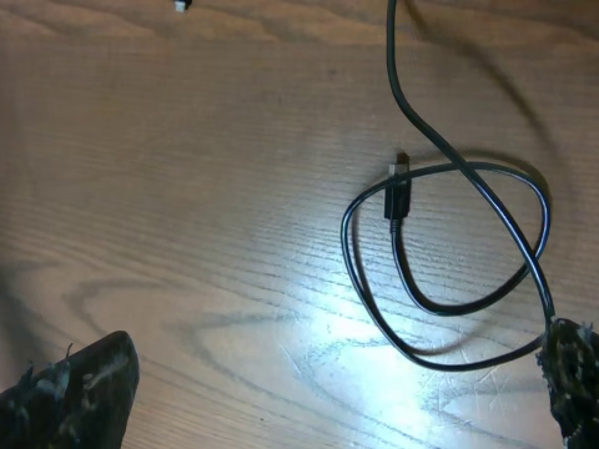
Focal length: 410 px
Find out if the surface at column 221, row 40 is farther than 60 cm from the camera no
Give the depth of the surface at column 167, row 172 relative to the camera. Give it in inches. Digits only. 12
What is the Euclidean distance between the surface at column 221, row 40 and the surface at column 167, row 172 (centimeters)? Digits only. 10
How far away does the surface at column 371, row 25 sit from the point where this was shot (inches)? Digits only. 9
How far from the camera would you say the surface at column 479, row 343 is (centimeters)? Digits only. 25
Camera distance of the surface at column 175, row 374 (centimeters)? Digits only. 34
